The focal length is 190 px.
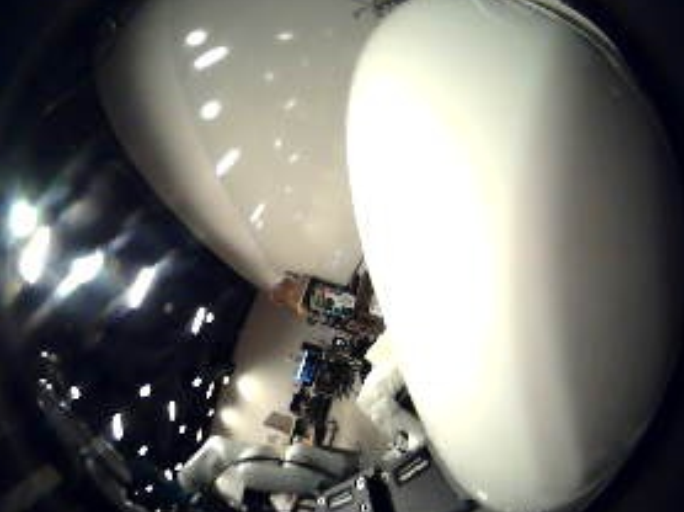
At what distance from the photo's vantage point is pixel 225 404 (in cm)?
426.0

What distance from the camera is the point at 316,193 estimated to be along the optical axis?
1.120 meters

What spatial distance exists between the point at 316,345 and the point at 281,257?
3746 millimetres

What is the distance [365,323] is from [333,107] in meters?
1.608

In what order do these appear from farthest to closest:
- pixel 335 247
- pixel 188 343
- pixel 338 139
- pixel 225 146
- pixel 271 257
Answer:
pixel 188 343 > pixel 271 257 > pixel 335 247 > pixel 225 146 > pixel 338 139

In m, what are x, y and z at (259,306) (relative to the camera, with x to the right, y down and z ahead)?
(-2.939, 1.781, 6.218)

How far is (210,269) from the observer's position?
13.305ft

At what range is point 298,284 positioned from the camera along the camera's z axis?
262.9 cm

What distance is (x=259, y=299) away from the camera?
636.8 cm

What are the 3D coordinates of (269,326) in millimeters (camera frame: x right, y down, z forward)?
(-2454, 2346, 5834)

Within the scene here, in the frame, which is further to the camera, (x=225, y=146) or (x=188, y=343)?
(x=188, y=343)

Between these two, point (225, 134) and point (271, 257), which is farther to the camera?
point (271, 257)

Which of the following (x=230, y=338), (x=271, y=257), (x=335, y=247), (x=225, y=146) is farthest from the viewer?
(x=230, y=338)

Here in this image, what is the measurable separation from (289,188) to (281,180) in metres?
0.068

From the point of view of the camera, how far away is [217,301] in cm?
445.9

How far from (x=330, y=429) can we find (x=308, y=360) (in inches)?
73.52

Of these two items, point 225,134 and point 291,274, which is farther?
point 291,274

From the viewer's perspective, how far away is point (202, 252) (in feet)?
12.236

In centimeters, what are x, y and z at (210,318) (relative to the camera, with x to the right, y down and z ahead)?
(-335.8, 157.3, 401.7)

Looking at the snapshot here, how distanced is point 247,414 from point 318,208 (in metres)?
6.570

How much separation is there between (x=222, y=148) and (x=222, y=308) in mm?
5082

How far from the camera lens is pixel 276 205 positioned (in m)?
1.323

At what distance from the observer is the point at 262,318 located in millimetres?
5976
